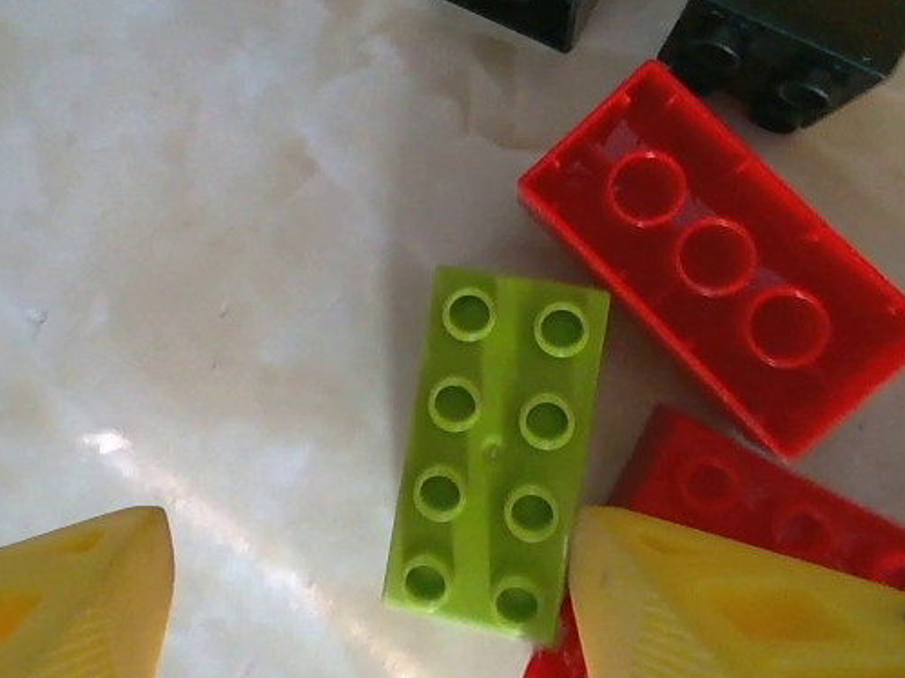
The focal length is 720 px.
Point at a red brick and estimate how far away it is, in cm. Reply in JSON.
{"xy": [722, 267], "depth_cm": 11.9}
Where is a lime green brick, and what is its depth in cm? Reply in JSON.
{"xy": [496, 457], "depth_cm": 12.6}
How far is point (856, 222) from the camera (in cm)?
13.5
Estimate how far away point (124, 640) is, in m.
0.076
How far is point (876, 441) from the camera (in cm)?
13.2
